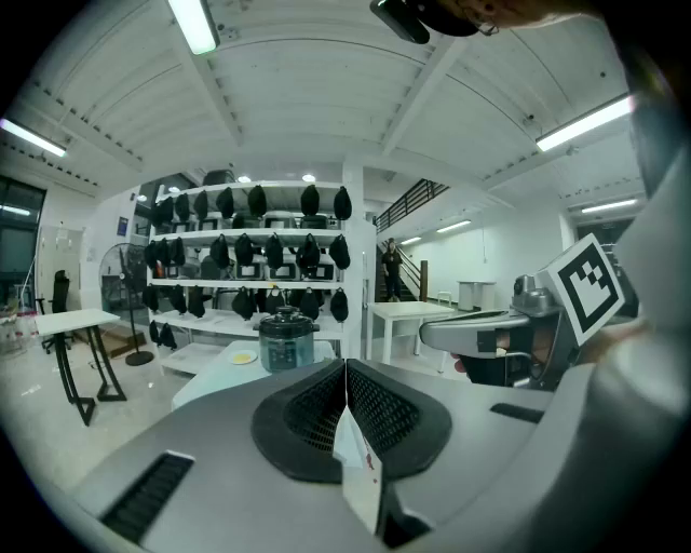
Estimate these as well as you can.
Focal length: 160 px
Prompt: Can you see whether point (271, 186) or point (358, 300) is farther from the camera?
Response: point (358, 300)

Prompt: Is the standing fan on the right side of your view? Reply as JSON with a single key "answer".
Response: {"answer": "no"}

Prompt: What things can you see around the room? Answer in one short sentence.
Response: I can see white shelves with black bags, a pot-like cooker, a yellow item on a table, a standing fan, white tables, a staircase and a person.

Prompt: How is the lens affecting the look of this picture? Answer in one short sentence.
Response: The wide fisheye lens bends straight lines and leaves dark corners around the picture.

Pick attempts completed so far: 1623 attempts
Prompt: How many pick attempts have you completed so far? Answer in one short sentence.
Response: I have completed 1623 pick attempts so far.

